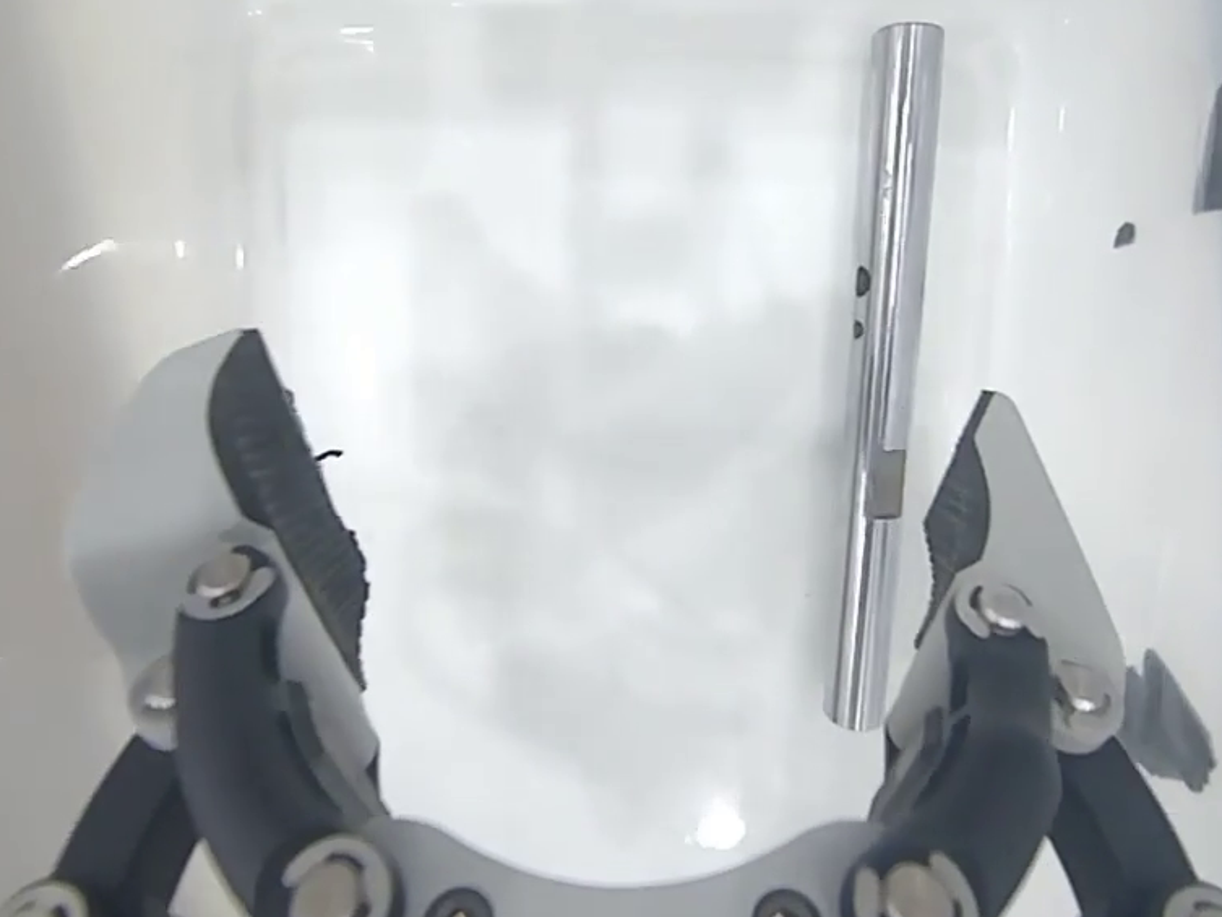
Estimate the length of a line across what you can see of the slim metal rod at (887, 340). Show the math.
Real span ≈ 16.3 cm
Opposite edges: (863, 731), (907, 23)
Span in pixels = √((907 - 863)² + (731 - 23)²) = 709 px
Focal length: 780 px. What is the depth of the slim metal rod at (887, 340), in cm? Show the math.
Distance = focal length × real span / span in pixels = 780 × 16.3 / 709 = 17.9 cm
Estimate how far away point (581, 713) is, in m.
0.193
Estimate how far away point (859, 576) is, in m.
0.182
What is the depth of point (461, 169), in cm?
17.2
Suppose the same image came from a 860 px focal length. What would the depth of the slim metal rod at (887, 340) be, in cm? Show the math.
Distance = focal length × real span / span in pixels = 860 × 16.3 / 709 = 19.8 cm
